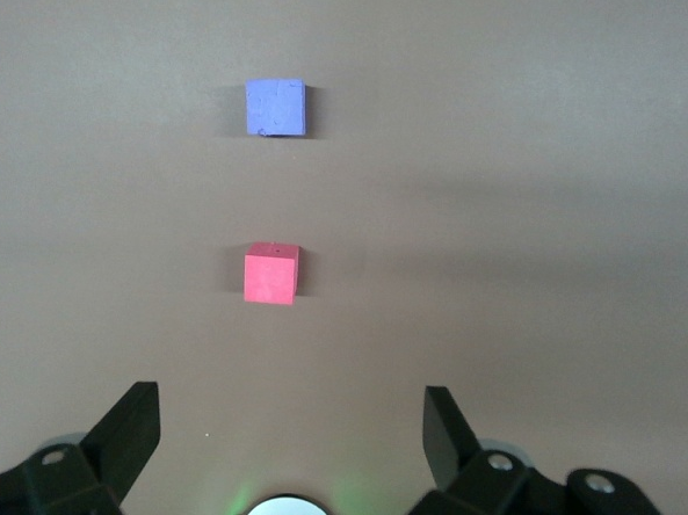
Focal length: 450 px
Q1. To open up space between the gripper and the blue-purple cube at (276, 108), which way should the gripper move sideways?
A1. Right

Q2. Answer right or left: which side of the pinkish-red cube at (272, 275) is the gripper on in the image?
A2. Right

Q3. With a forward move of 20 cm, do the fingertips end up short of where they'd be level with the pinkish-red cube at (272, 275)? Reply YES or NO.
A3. YES

